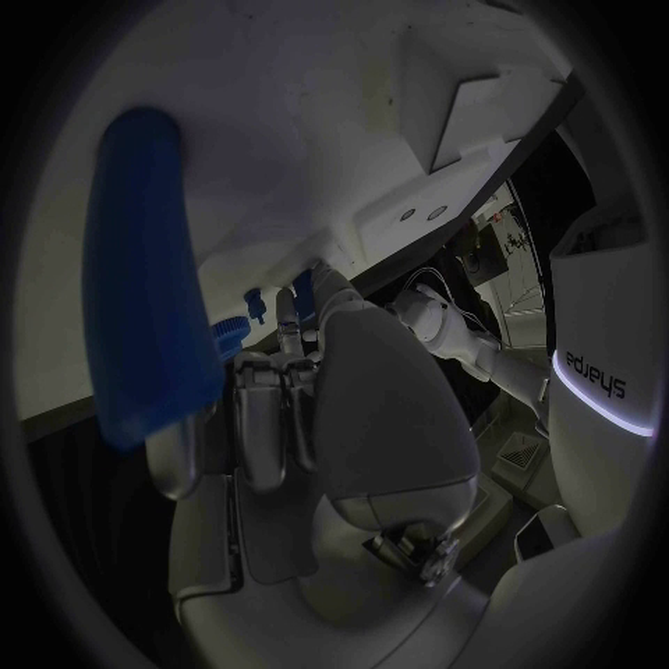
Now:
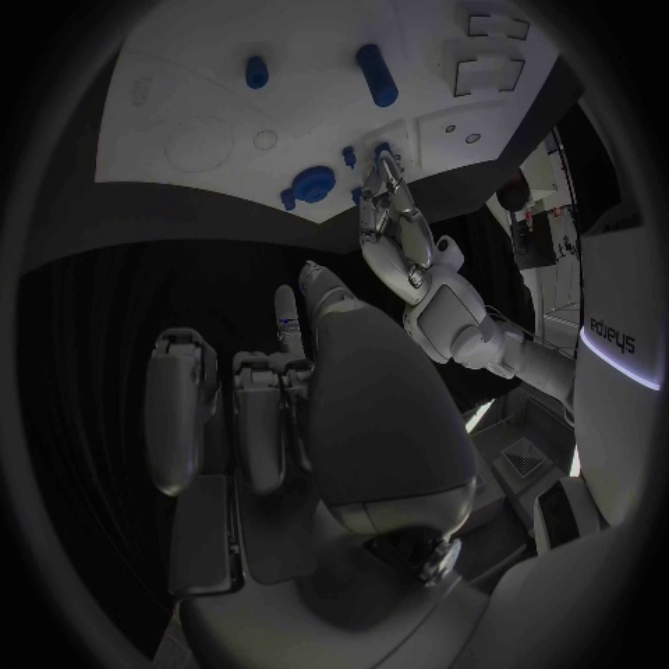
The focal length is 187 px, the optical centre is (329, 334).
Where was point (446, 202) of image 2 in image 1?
[398, 268]
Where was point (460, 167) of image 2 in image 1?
[416, 240]
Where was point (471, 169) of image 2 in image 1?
[428, 235]
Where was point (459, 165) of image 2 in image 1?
[414, 239]
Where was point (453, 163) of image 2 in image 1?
[408, 240]
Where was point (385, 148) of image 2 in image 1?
[308, 277]
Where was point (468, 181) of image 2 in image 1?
[423, 245]
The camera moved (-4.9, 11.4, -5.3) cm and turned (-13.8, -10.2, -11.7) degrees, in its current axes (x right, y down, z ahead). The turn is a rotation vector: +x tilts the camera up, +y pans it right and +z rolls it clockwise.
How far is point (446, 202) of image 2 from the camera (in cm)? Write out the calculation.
Match in image 1: (398, 268)
Lens distortion: too large to triangulate
Estimated depth ≈ 42.1 cm
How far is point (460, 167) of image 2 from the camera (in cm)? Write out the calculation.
Match in image 1: (416, 240)
Lens distortion: too large to triangulate
Estimated depth ≈ 23.9 cm
